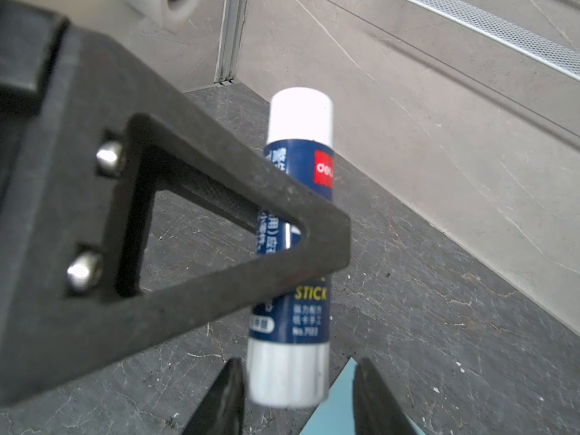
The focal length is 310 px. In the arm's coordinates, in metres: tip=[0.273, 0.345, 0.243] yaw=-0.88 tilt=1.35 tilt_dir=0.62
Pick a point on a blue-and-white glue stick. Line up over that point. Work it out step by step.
Blue-and-white glue stick: pixel (287, 358)
Going straight down, the gripper lands at: (297, 371)
Error right in the picture: about -0.005 m
Error up in the picture: about -0.002 m
Picture right, in the arm's axes = (cos(yaw), sin(yaw)) = (cos(-0.88), sin(-0.88)) = (0.637, -0.771)
Picture up, in the arm's axes = (-sin(yaw), cos(yaw)) = (0.771, 0.637)
Move = error right * picture right + error up * picture up = -0.005 * (0.637, -0.771) + (-0.002) * (0.771, 0.637) = (-0.005, 0.003) m
Target = tip + move = (0.273, 0.345) + (-0.005, 0.003) = (0.268, 0.348) m
Distance to move = sqrt((-0.005)^2 + 0.003^2) = 0.006 m
Lined up before moving (within 0.02 m)? 0.006 < 0.02, so yes
